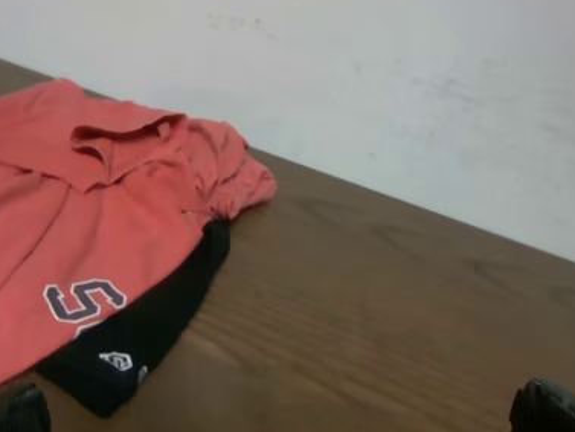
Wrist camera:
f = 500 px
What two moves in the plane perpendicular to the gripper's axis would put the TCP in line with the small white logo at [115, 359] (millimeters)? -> 97 mm to the left, 120 mm down.
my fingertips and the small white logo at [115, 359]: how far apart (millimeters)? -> 218 mm.
